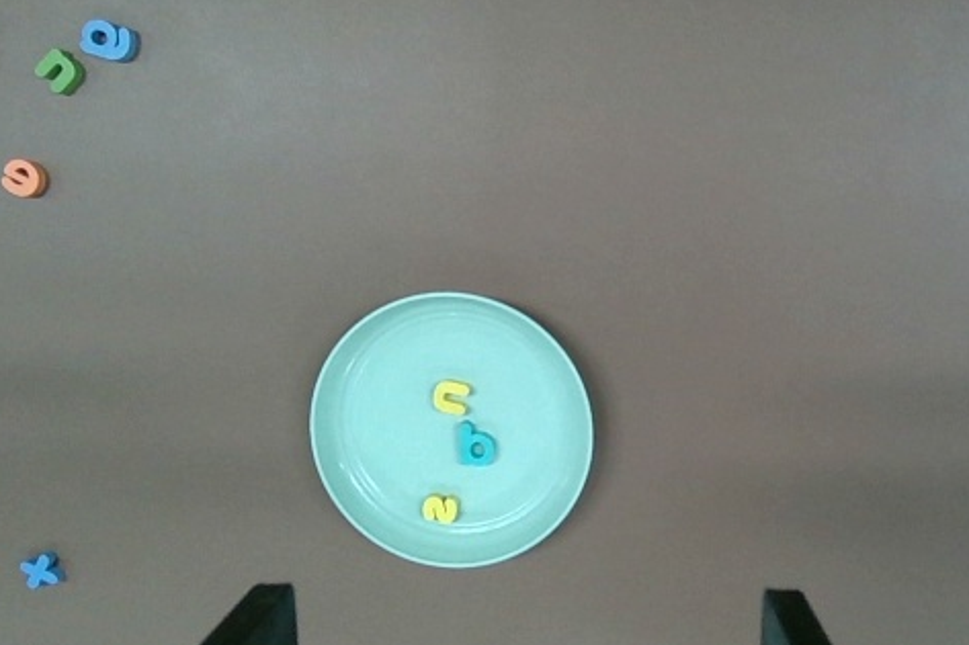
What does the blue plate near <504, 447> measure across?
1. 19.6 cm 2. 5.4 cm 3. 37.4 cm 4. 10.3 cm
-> 1.
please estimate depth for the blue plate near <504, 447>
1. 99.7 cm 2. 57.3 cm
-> 2.
